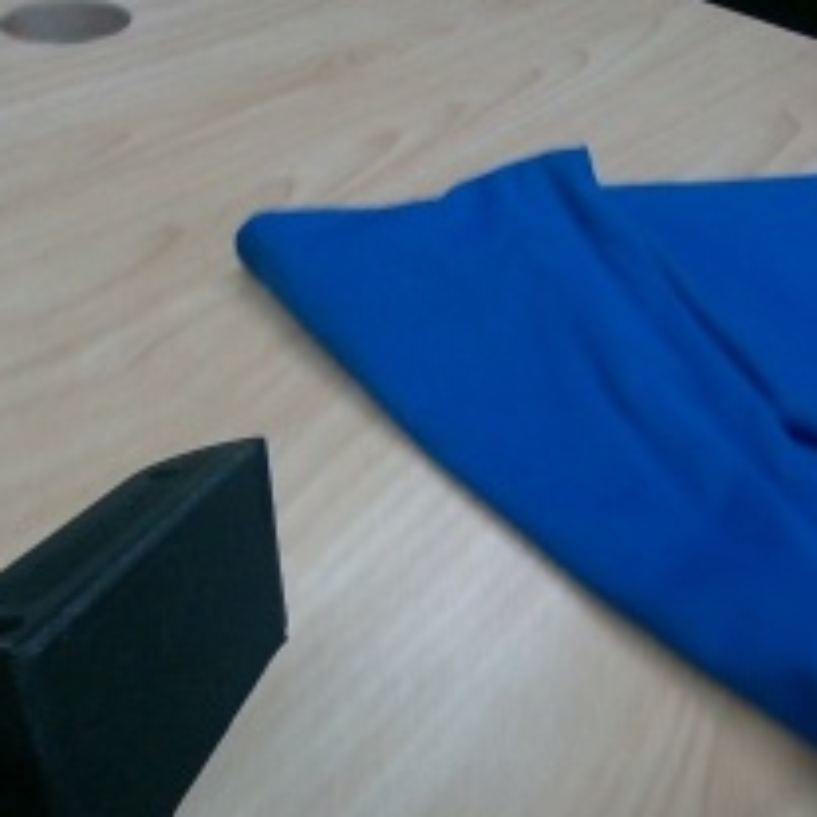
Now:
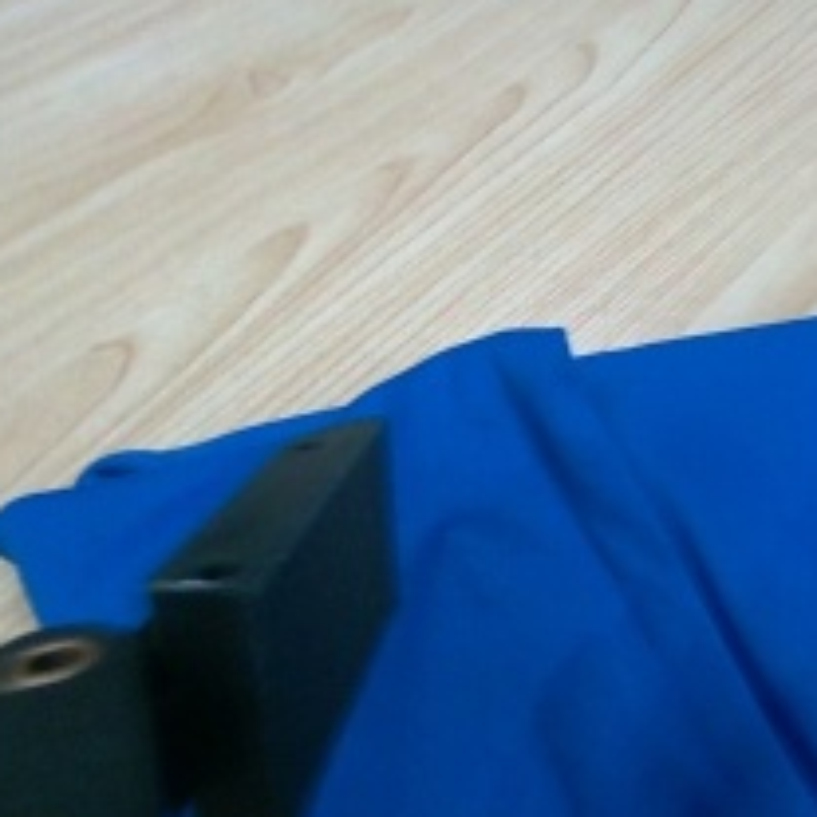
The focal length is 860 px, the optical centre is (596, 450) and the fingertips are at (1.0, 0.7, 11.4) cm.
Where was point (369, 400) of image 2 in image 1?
[457, 192]
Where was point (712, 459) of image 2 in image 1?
[679, 232]
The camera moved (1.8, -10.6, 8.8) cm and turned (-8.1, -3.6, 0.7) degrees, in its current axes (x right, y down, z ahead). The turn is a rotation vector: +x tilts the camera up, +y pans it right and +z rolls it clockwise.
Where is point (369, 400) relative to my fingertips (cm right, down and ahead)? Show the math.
In image 1: (457, 192)
Lens distortion: small
Corrected for the turn = (457, 192) rotated by (8.1, 3.6, -0.7) degrees = (502, 57)
Disparity in y = 57 − 400 = -343 px
Pixels from centre = 57 − 450 = -393 px
Depth = (focal length × move down − pixels from centre × move ahead) ÷ disparity = (860 × (-10.6) − (-393) × 8.8) ÷ (-343) = (-9116 − (-3458.4)) ÷ (-343) = -5657.6 ÷ (-343) = 16.5 cm
Right of the camera = (x − centre x) × depth ÷ focal length = (369 − 596) × 16.5 ÷ 860 = -4.4 cm
Down from the camera = (y − centre y) × depth ÷ focal length = (400 − 450) × 16.5 ÷ 860 = -1.0 cm
Offset = (right, down, depth) − fingertips = (-4.4, -1.0, 16.5) − (1.0, 0.7, 11.4) = (-5.4, -1.7, 5.1) cm
Would the fingertips close on that exact spot? no
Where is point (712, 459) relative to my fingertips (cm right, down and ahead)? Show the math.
In image 1: (679, 232)
Lens distortion: small
Corrected for the turn = (679, 232) rotated by (8.1, 3.6, -0.7) degrees = (736, 93)
Disparity in y = 93 − 459 = -366 px
Pixels from centre = 93 − 450 = -357 px
Depth = (focal length × move down − pixels from centre × move ahead) ÷ disparity = (860 × (-10.6) − (-357) × 8.8) ÷ (-366) = (-9116 − (-3141.6)) ÷ (-366) = -5974.4 ÷ (-366) = 16.3 cm
Right of the camera = (x − centre x) × depth ÷ focal length = (712 − 596) × 16.3 ÷ 860 = 2.2 cm
Down from the camera = (y − centre y) × depth ÷ focal length = (459 − 450) × 16.3 ÷ 860 = 0.2 cm
Offset = (right, down, depth) − fingertips = (2.2, 0.2, 16.3) − (1.0, 0.7, 11.4) = (1.2, -0.5, 4.9) cm
Would the fingertips close on that exact spot? no
